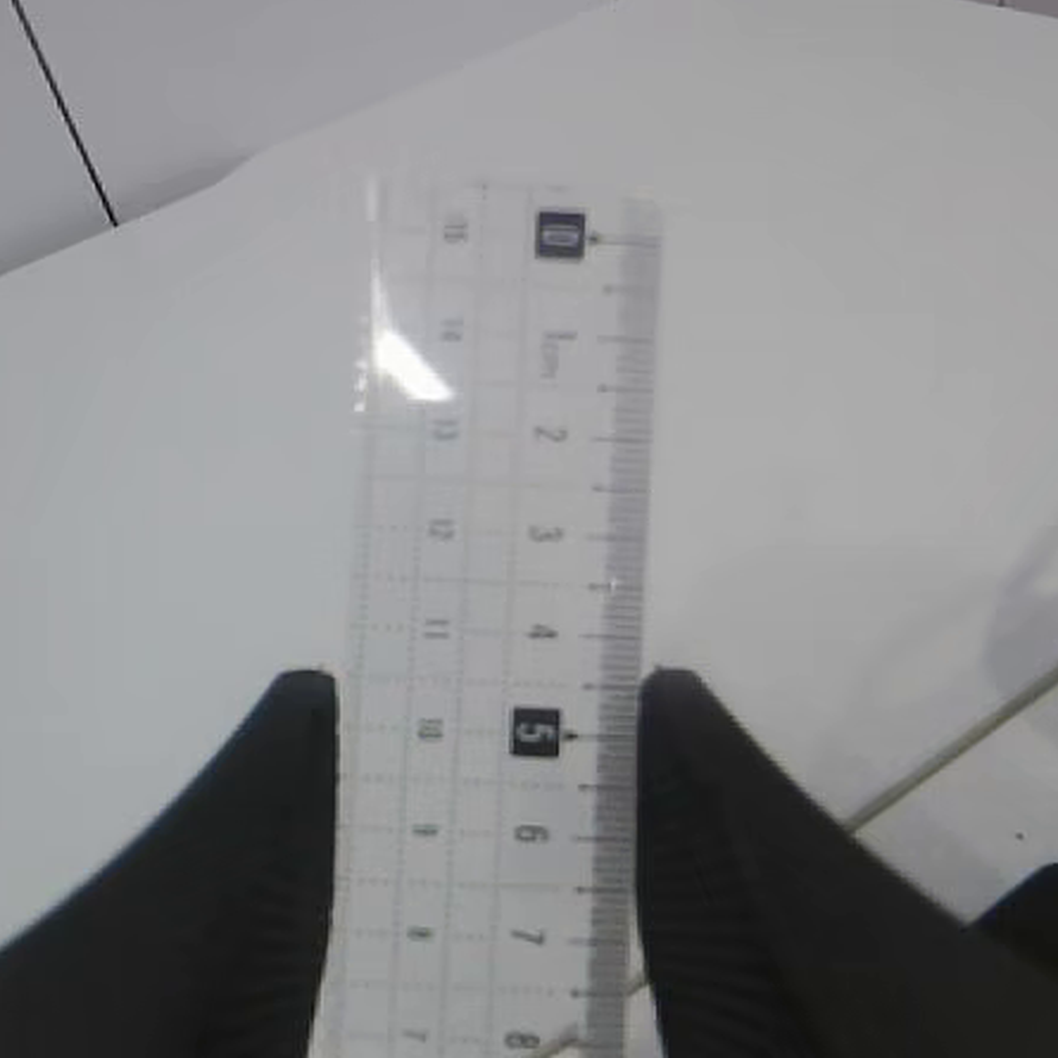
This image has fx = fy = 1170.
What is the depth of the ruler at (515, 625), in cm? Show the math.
Actual size ≈ 2.9 cm
Edge pixels: (350, 615), (640, 634)
Size in pixels = √((640 - 350)² + (634 - 615)²) = 291 px
Depth = focal length · actual size / size in pixels = 1170 · 2.9 / 291 = 11.7 cm
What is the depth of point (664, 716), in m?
0.106
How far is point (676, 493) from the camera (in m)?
0.428
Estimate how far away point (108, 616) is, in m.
0.441
